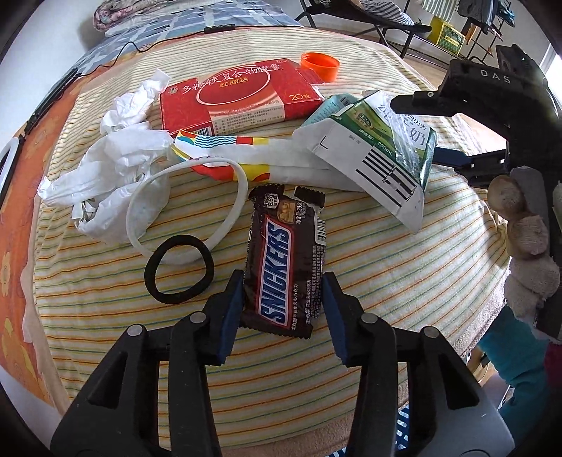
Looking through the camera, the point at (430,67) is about 119 centimetres away.
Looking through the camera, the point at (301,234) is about 12 centimetres away.
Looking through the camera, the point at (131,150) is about 9 centimetres away.
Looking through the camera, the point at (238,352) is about 10 centimetres away.
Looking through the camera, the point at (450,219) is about 15 centimetres away.
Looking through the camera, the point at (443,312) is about 12 centimetres away.
